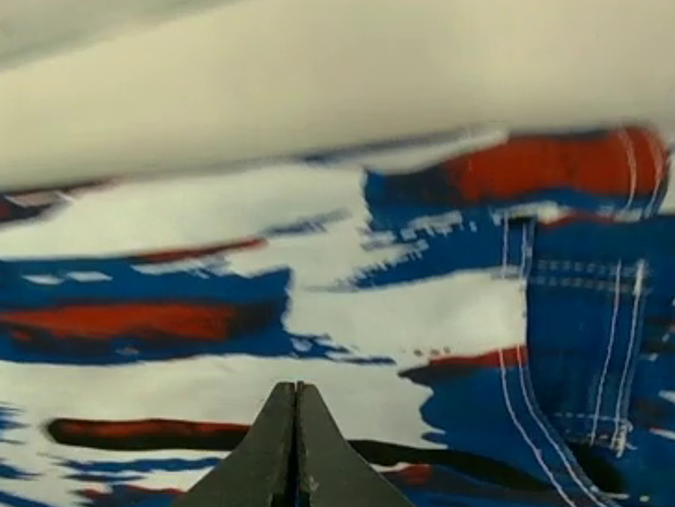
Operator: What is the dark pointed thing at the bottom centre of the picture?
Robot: the gripper's tip
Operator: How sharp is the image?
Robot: The image is fairly soft and a bit blurry, especially toward the top.
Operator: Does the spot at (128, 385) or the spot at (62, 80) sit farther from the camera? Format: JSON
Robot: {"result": "spot at (62, 80)"}
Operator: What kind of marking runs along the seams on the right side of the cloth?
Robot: light-coloured double stitching
